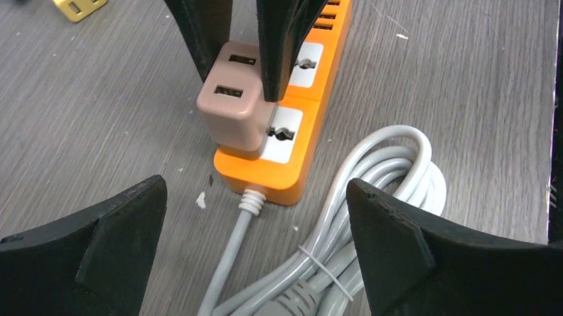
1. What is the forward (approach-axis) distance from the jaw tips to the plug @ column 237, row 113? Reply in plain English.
Along where the gripper points, the separation between its tips and the plug @ column 237, row 113 is 11 mm.
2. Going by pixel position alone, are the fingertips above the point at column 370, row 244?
Yes.
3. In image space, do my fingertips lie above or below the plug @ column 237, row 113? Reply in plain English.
In the photo, the fingertips are below the plug @ column 237, row 113.
